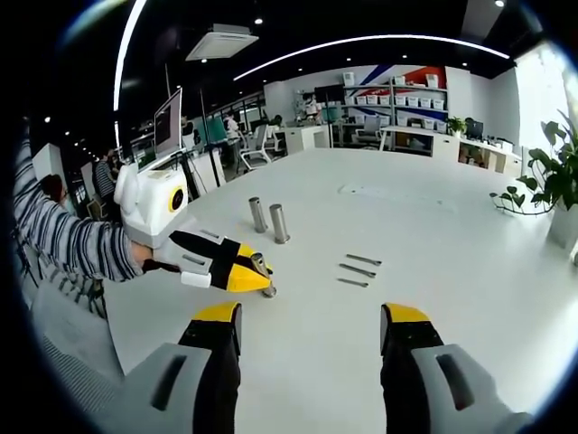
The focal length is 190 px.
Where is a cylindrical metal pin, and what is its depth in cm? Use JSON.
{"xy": [282, 237], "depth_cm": 31.4}
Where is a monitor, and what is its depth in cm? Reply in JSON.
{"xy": [167, 117], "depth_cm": 55.7}
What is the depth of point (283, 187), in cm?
55.3
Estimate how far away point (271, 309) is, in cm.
20.7
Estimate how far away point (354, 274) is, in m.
0.239
